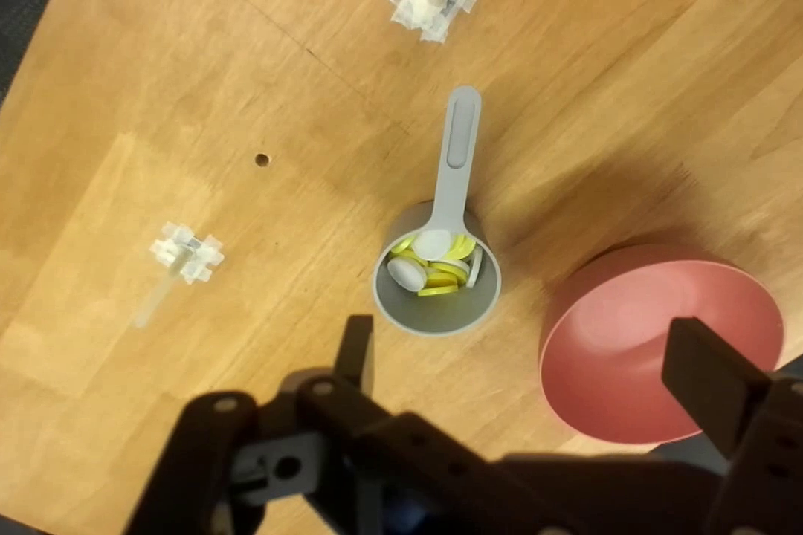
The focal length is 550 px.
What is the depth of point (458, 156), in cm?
32.0
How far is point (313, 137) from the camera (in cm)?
37.0
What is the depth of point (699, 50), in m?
0.341
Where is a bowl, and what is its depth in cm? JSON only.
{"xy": [621, 371], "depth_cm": 46.1}
